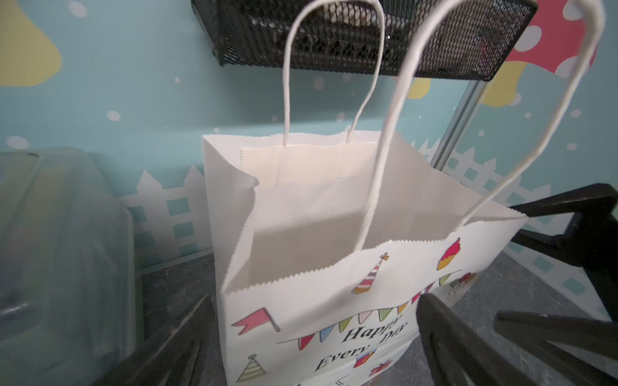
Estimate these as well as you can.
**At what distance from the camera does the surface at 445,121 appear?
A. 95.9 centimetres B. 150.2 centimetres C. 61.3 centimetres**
C. 61.3 centimetres

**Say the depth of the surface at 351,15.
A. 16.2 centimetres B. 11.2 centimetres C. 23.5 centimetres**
A. 16.2 centimetres

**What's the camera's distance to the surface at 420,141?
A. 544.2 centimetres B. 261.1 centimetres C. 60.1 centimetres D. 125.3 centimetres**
C. 60.1 centimetres

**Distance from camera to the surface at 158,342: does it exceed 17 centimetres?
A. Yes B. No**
B. No

